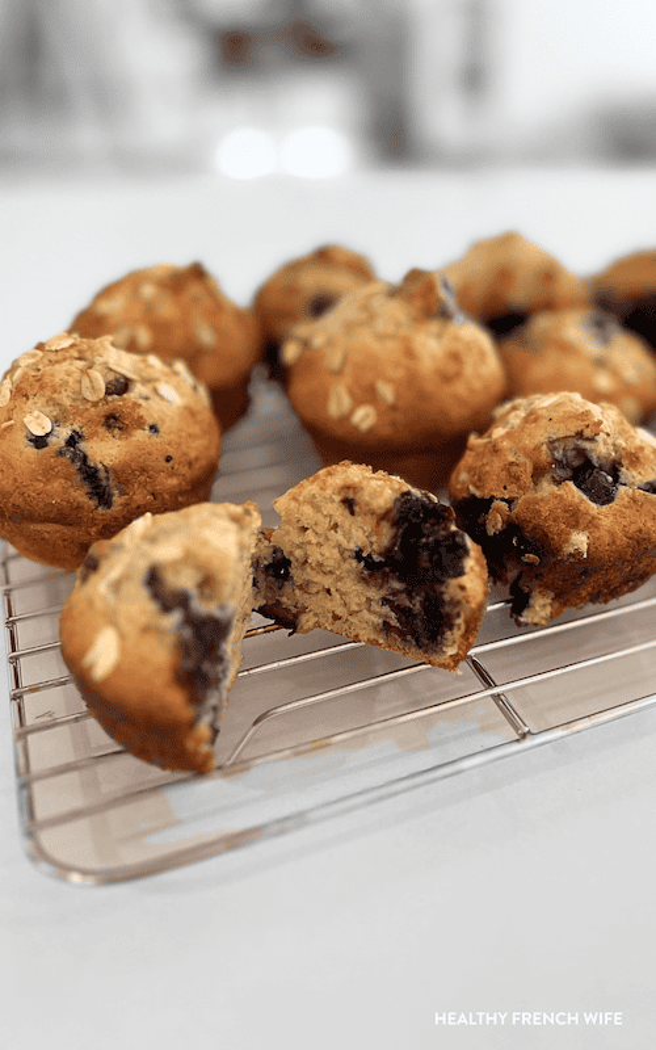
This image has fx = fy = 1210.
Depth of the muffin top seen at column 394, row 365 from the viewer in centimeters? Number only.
38.6

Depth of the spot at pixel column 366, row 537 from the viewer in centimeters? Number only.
32.9

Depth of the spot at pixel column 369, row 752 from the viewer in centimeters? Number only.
33.4

